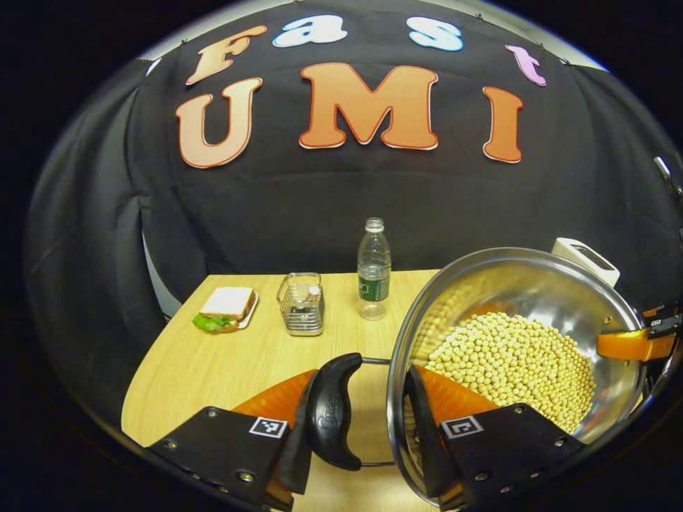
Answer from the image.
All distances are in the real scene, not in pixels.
Quick check: how far is point column 476, row 291 from point column 546, row 343?
About 10.6 cm.
Find the depth of point column 546, row 343.
About 14.1 cm.
How far into the scene is point column 415, row 406, counting from the camera?
About 8.4 cm.
What's the 3D distance point column 521, row 148 to point column 389, row 203?
About 46.1 cm.
I need to know: is point column 476, row 291 nearer the camera than point column 329, row 139 is?
Yes.
Would you say point column 521, row 148 lies more than 100 cm from where the camera is?
No.
Where along the depth axis is point column 496, row 138, counting from the camera?
About 42.4 cm.
